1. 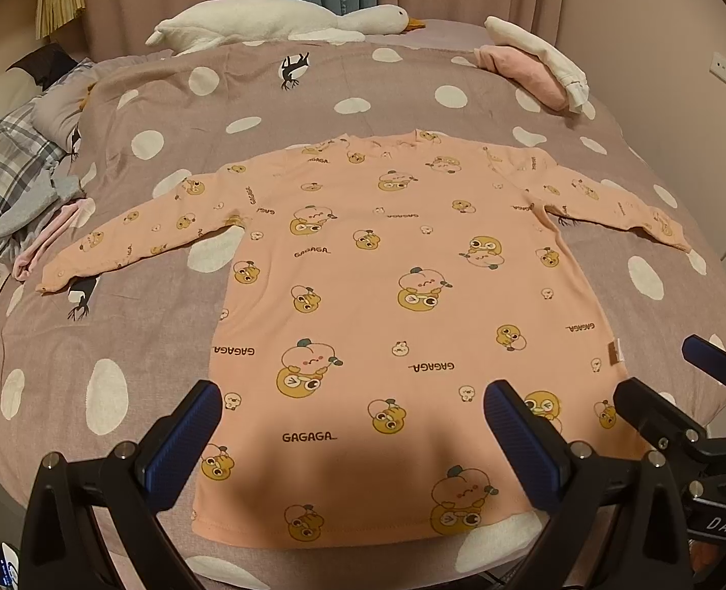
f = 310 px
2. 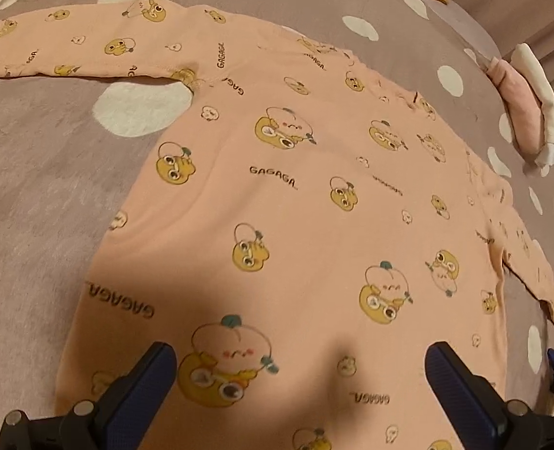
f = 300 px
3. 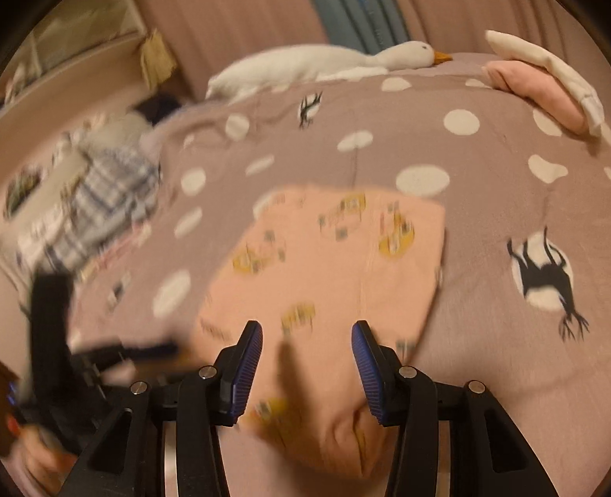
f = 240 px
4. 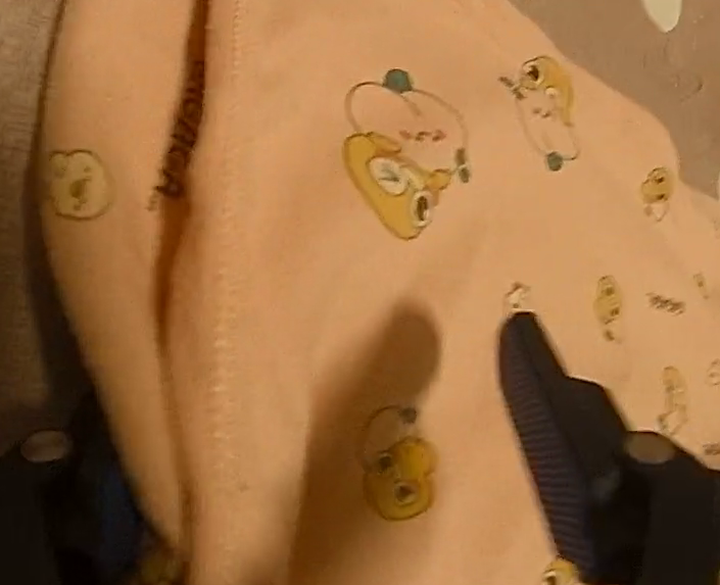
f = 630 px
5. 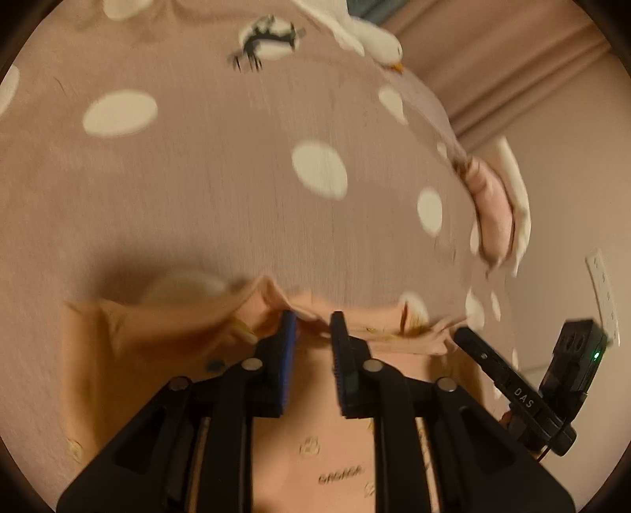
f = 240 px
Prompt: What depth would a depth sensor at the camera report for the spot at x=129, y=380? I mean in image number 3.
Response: 0.179 m

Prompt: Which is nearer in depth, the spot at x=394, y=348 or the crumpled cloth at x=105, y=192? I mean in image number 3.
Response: The spot at x=394, y=348

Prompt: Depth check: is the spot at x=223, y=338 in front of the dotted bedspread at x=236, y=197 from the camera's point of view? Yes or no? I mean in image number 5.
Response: Yes

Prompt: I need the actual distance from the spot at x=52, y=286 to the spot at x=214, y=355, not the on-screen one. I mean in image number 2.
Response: 0.088 m

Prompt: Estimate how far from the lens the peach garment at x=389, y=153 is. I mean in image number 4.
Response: 0.150 m

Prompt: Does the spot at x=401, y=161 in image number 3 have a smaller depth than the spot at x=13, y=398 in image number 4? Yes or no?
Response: No

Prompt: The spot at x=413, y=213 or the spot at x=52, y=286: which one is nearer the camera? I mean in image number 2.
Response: The spot at x=52, y=286

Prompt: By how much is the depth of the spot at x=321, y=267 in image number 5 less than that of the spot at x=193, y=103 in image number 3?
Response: 1.185 m

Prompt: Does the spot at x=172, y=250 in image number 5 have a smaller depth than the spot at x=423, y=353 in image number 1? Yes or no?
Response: Yes

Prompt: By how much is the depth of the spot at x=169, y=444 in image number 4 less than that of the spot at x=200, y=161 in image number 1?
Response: 0.317 m

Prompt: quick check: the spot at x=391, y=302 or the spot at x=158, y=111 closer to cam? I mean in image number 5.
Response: The spot at x=158, y=111

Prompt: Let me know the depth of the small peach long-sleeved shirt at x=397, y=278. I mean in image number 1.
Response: 0.270 m

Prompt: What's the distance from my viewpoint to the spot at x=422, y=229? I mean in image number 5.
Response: 0.321 m

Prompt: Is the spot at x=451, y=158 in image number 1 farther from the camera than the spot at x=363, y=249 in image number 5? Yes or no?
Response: Yes

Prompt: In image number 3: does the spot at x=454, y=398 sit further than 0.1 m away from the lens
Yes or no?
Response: No

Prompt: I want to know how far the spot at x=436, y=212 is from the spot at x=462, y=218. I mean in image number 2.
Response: 0.048 m

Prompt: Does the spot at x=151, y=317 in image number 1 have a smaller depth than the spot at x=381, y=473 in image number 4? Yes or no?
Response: No

